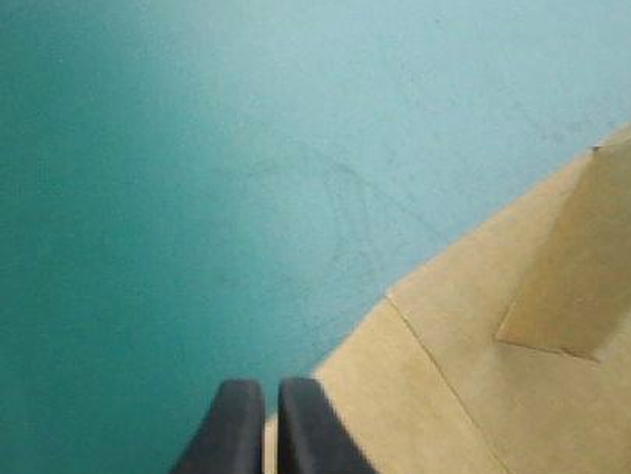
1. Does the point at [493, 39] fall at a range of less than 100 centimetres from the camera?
Yes
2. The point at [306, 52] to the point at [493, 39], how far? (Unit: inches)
4.0 inches
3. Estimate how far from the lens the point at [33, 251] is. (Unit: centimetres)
38.8 centimetres
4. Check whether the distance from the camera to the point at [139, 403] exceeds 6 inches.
Yes
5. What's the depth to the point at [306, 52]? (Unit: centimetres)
42.8 centimetres
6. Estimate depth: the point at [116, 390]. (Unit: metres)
0.359 metres
